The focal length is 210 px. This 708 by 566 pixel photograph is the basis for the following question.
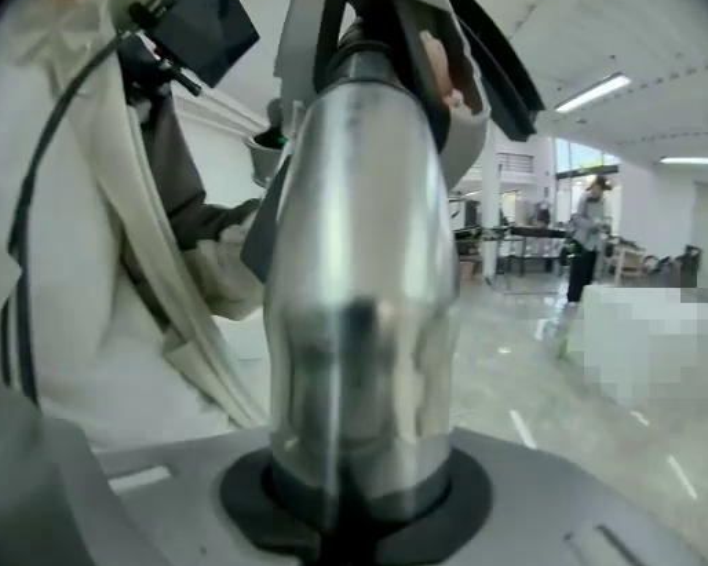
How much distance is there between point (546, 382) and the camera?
3.076ft

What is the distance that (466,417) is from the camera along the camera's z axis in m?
0.87

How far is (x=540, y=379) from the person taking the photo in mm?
974

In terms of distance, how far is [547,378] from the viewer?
0.96 m

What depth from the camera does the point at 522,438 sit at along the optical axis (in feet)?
2.16

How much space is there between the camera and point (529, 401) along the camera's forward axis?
33.50 inches
